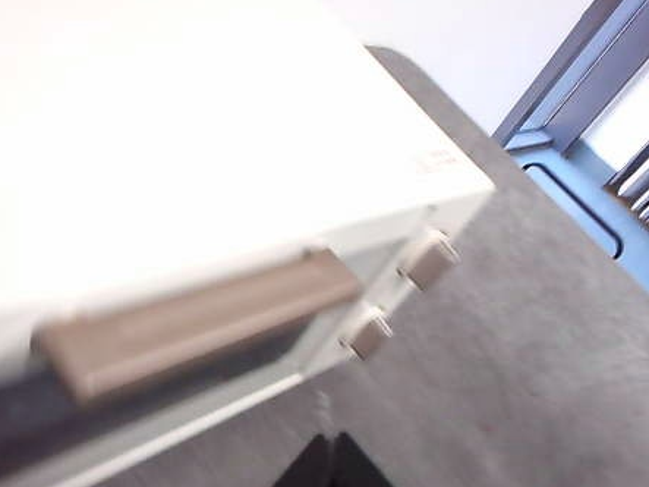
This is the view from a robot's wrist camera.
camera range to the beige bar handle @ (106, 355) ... 20.7 centimeters
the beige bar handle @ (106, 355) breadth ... 2.6 centimeters
